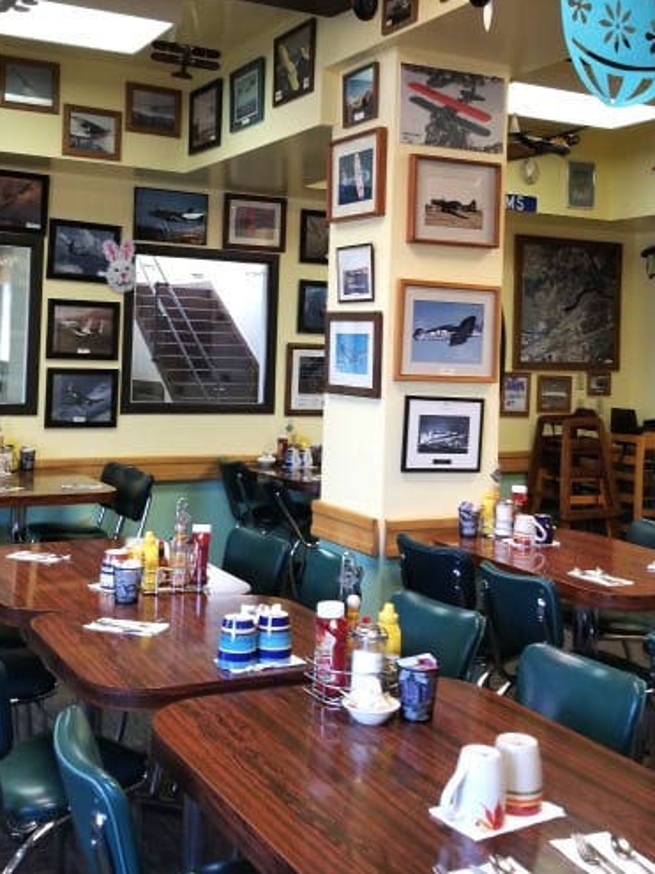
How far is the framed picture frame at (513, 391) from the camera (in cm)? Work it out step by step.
Edges: (515, 372), (515, 417)
Real size ≈ 34.9 cm
Size in the image = 417 − 372 = 45 px
Focal length ≈ 1030 px
Distance from the camera = focal length × real size / size in the image = 1030 × 34.9 / 45 = 798.8 cm
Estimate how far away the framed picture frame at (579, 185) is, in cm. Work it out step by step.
Edges: (581, 161), (581, 209)
Real size ≈ 36.4 cm
Size in the image = 209 − 161 = 48 px
Distance from the camera = focal length × real size / size in the image = 1030 × 36.4 / 48 = 781.1 cm
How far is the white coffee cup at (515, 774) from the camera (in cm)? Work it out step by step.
Edges: (514, 732), (528, 815)
Real size ≈ 14.9 cm
Size in the image = √((528 − 514)² + (815 − 732)²) = 84 px
Distance from the camera = focal length × real size / size in the image = 1030 × 14.9 / 84 = 182.7 cm
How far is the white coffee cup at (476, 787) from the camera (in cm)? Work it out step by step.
Edges: (470, 744), (470, 828)
Real size ≈ 14.2 cm
Size in the image = 828 − 744 = 84 px
Distance from the camera = focal length × real size / size in the image = 1030 × 14.2 / 84 = 174.1 cm
